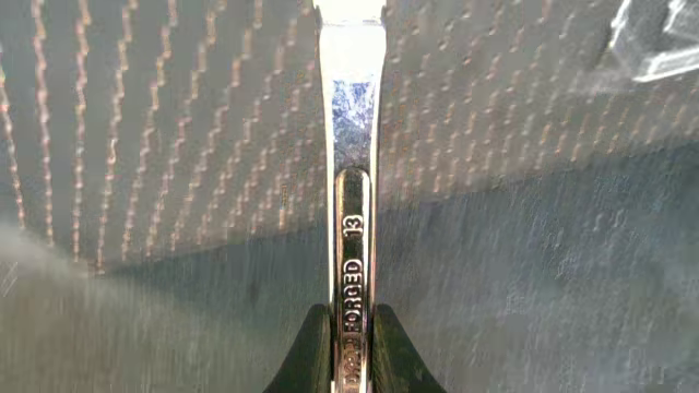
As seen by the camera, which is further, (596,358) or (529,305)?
(529,305)

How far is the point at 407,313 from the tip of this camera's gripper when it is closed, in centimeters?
15.7

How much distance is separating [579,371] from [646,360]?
3.5 cm

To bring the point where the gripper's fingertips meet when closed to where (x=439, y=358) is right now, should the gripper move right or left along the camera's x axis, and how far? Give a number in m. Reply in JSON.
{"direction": "right", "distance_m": 0.061}

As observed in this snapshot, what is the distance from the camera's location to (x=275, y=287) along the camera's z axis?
0.910 feet

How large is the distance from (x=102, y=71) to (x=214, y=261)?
0.17 meters

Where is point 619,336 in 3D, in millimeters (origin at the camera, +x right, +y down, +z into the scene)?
(160, 80, 202)

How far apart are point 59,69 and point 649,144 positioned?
391 millimetres

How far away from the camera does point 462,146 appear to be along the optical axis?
10.01 inches

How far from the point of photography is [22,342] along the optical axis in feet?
1.02

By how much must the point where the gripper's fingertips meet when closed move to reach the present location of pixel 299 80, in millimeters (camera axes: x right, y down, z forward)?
(-25, -104, 109)

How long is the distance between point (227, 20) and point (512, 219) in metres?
0.23

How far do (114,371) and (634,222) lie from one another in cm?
39.2

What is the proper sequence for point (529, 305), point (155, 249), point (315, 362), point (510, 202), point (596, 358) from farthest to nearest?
1. point (155, 249)
2. point (510, 202)
3. point (529, 305)
4. point (596, 358)
5. point (315, 362)

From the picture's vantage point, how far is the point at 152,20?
17.5 cm

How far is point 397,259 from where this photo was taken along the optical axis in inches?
10.44

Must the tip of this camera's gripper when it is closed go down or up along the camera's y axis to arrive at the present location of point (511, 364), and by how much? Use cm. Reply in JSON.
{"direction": "down", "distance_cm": 6.3}

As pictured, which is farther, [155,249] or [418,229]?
[155,249]

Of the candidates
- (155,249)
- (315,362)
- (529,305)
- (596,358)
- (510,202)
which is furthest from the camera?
(155,249)

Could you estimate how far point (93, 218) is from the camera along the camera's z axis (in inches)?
11.34

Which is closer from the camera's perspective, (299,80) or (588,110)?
(299,80)

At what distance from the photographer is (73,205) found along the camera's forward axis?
275 millimetres

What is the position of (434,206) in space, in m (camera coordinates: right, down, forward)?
(0.074, 0.007, 0.283)

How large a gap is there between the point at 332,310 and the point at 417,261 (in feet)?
0.58

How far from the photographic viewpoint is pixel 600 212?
24.6 centimetres

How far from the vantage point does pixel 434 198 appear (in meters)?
0.29

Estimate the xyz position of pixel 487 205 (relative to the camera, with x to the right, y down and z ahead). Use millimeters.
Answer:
(112, 6, 271)
